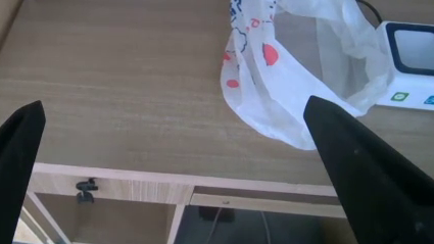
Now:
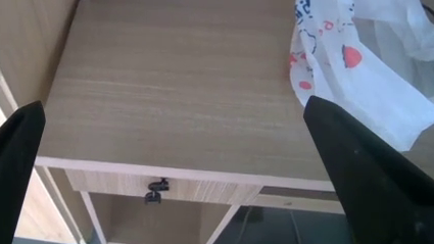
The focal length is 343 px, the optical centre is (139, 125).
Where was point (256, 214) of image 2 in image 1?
[227, 214]
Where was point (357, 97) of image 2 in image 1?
[279, 95]
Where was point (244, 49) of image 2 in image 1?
[183, 48]
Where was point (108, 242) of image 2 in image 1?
[73, 242]
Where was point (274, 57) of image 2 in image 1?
[212, 56]
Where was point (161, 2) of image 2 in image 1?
[106, 1]
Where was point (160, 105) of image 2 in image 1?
[90, 105]
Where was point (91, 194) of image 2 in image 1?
[37, 194]
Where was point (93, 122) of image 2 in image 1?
hidden
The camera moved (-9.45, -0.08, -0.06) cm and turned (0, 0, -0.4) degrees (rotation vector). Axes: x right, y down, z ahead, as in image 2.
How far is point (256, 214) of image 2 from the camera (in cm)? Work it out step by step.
Same point in image 1: (227, 214)
Lens distortion: small
Corrected for the turn = (227, 214) rotated by (0, 0, 0.4) degrees = (226, 215)
Disparity in x = 226 - 256 = -30 px
Pixels from centre = 226 - 139 = 87 px
Depth = (focal length · move right - pixels from centre · move ahead) / disparity = (343 · (-9.45) - 87 · (-0.06)) / (-30) = (-3241.35 - (-5.22)) / (-30) = -3236.13 / (-30) = 107.9 cm
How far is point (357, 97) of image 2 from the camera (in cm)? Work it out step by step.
Same point in image 1: (279, 95)
Lens distortion: small
Corrected for the turn = (279, 95) rotated by (0, 0, 0.4) degrees = (279, 96)
Disparity in x = 279 - 357 = -78 px
Pixels from centre = 279 - 139 = 140 px
Depth = (focal length · move right - pixels from centre · move ahead) / disparity = (343 · (-9.45) - 140 · (-0.06)) / (-78) = (-3241.35 - (-8.4)) / (-78) = -3232.95 / (-78) = 41.4 cm
